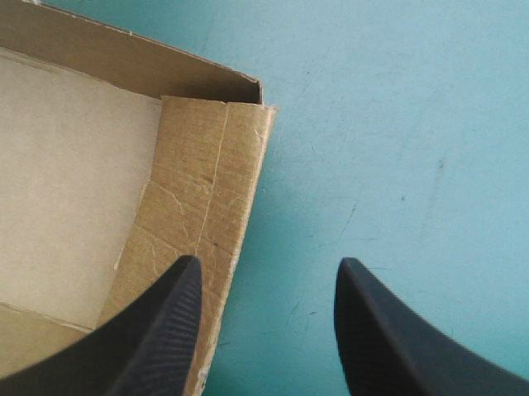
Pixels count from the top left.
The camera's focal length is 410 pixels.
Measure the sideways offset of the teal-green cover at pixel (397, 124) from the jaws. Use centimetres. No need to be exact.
10 cm to the right.
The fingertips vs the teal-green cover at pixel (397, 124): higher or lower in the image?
Lower.
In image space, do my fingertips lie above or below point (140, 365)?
Above.
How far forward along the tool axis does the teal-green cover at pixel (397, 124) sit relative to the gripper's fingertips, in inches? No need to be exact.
8 in.
